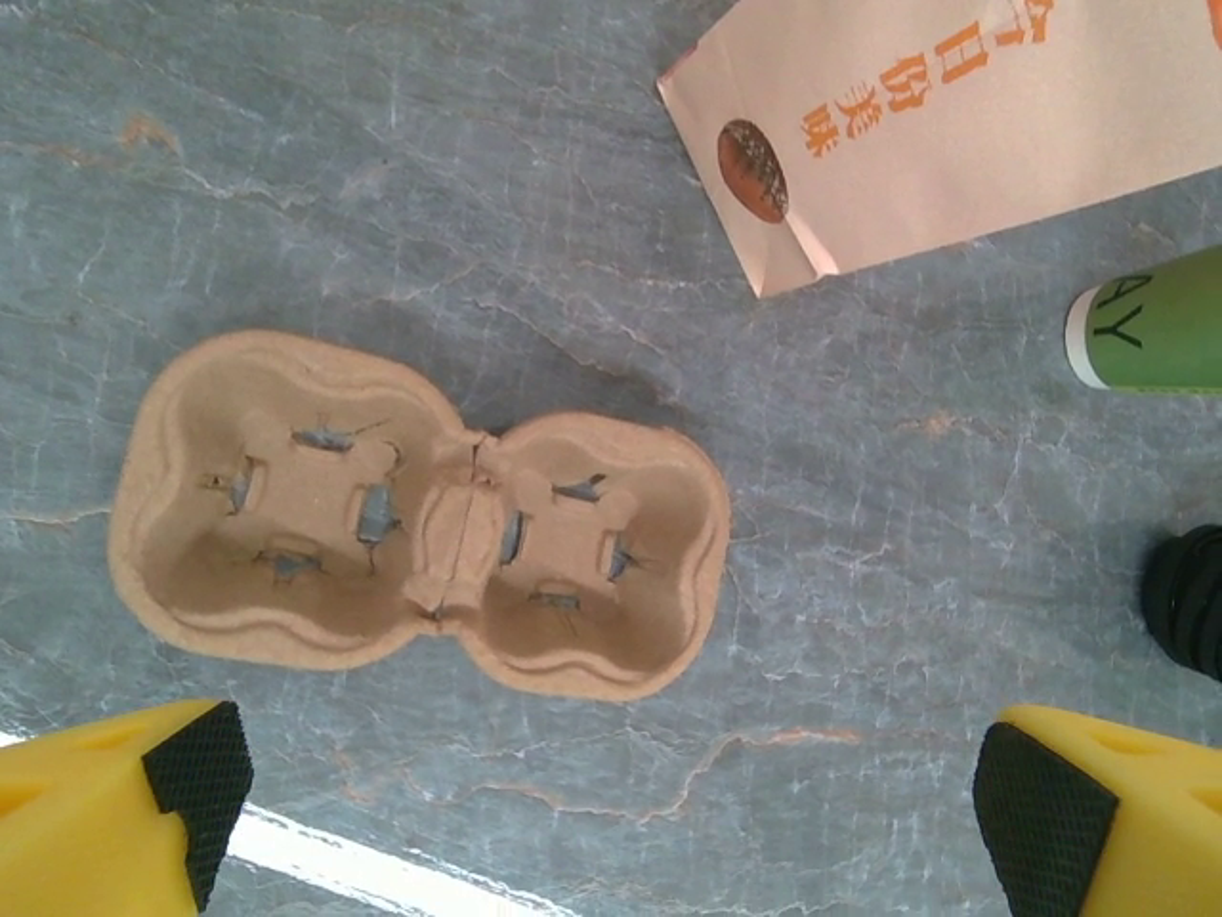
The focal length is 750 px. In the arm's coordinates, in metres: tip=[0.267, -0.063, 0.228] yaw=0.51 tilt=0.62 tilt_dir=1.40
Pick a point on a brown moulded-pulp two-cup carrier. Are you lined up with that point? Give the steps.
Brown moulded-pulp two-cup carrier: pixel (421, 516)
Where the gripper would land if it went straight down: (402, 568)
Gap right in the image ~ 0.005 m
Gap up in the image ~ 0.018 m
Image right, in the arm's axes = (cos(yaw), sin(yaw)) = (cos(0.51), sin(0.51)) = (0.873, 0.488)
Image up, in the arm's axes = (-sin(yaw), cos(yaw)) = (-0.488, 0.873)
Move = gap right * image right + gap up * image up = 0.005 * (0.873, 0.488) + 0.018 * (-0.488, 0.873) = (-0.004, 0.018) m
New position = tip + move = (0.267, -0.063) + (-0.004, 0.018) = (0.263, -0.045) m
Distance to move = sqrt((-0.004)**2 + 0.018**2) = 0.018 m
Lined up (within 0.02 m)? 0.018 < 0.02, so yes
